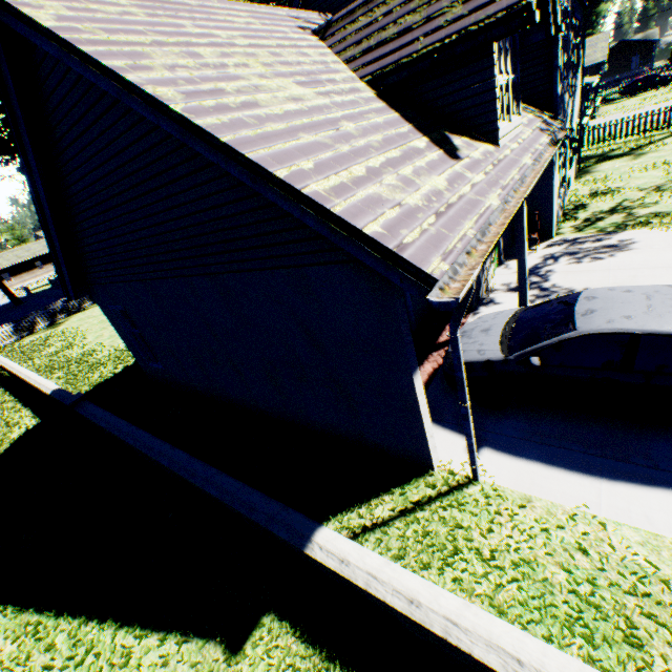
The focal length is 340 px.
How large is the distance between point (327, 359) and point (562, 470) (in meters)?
3.64

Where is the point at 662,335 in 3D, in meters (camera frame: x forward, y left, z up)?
(4.18, -4.06, 0.01)

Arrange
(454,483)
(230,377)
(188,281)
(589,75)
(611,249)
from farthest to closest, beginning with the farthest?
1. (589,75)
2. (611,249)
3. (230,377)
4. (188,281)
5. (454,483)

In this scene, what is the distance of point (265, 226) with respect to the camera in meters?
4.34

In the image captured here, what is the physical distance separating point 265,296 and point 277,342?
0.89m

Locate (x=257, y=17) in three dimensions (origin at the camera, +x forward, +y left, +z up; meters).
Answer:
(6.96, 1.62, 6.61)

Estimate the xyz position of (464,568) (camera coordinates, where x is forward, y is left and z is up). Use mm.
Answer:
(3984, -1525, -2758)

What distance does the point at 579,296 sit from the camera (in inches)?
213

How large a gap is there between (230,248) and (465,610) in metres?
5.05

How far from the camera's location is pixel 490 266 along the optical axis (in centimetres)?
934

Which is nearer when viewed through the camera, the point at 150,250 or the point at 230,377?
the point at 150,250

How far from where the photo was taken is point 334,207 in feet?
10.2

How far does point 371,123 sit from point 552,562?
6068mm

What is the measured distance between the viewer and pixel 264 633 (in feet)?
13.3

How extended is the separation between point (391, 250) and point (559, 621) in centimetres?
405

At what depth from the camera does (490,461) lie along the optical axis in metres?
5.09

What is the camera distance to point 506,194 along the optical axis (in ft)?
15.2

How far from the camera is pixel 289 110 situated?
4.28 meters

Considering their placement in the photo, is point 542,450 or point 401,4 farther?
point 401,4

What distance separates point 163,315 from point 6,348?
74.5 ft

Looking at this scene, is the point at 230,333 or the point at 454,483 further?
the point at 230,333

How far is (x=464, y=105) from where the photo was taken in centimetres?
588

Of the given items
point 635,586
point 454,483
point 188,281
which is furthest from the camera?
point 188,281
